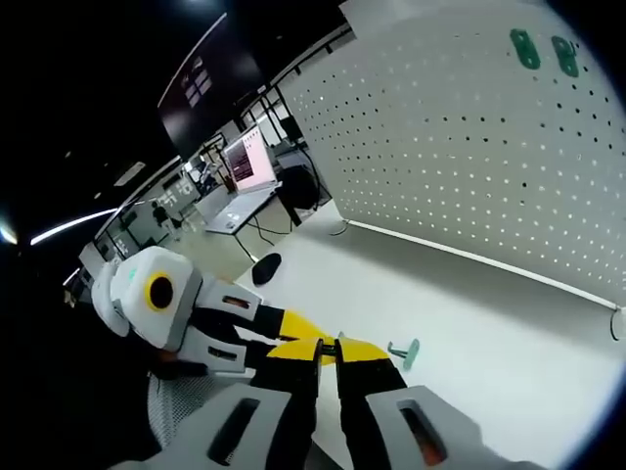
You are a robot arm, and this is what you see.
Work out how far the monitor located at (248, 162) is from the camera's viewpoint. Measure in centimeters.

~74.3 cm

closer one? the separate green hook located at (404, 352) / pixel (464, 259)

the separate green hook located at (404, 352)

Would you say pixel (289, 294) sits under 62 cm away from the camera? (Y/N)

Y

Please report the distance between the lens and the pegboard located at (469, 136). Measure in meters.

~0.181 m

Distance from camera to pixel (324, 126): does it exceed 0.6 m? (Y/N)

N

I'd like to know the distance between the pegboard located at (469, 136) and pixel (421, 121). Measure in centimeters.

~6.9 cm

